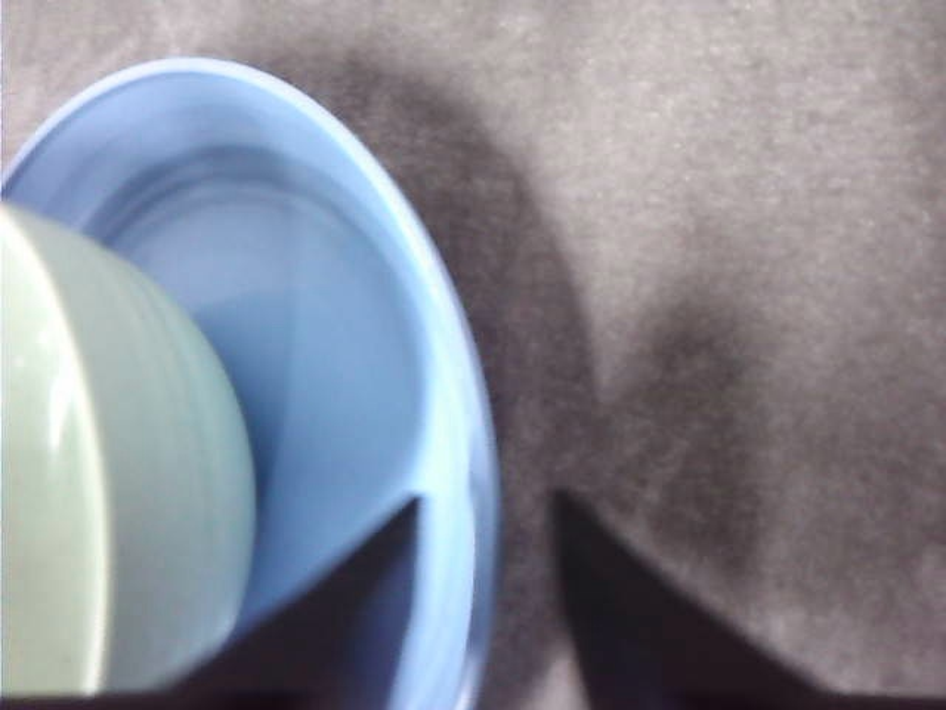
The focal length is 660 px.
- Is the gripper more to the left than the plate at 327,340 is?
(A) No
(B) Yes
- A
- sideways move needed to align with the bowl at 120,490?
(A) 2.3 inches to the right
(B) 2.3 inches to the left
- B
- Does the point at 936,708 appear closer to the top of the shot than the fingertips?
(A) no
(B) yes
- A
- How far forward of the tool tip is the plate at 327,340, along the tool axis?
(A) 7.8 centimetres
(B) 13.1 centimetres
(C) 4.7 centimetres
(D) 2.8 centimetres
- C
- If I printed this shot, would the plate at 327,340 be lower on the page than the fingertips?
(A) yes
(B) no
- B
